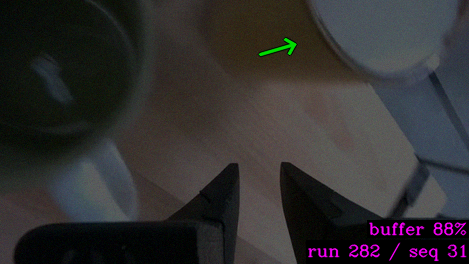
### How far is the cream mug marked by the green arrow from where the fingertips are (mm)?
Roughly 57 mm.

